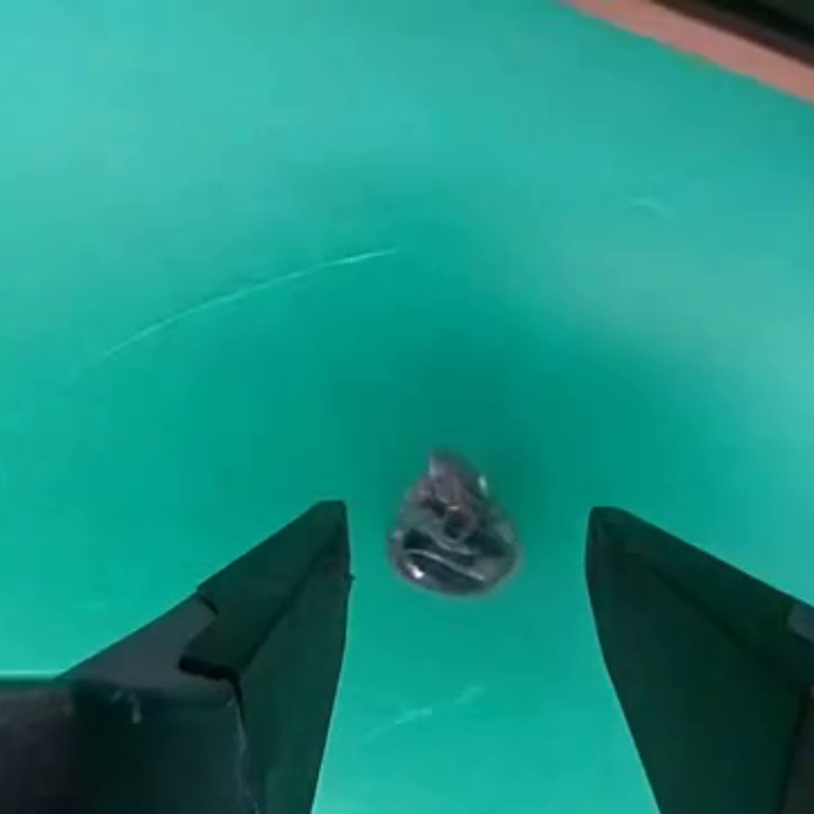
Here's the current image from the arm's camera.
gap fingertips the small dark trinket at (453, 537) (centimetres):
2
